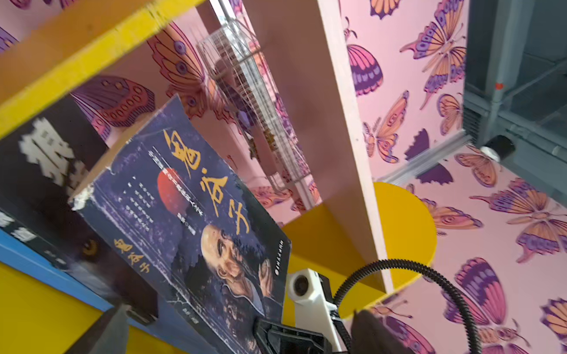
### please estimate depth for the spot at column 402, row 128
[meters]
0.916 metres

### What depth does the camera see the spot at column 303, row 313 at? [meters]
0.337 metres

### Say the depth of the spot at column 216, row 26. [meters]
0.493 metres

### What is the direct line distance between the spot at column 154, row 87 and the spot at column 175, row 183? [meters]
0.404 metres

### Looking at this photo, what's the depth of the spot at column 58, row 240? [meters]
0.199 metres

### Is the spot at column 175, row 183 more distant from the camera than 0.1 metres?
yes

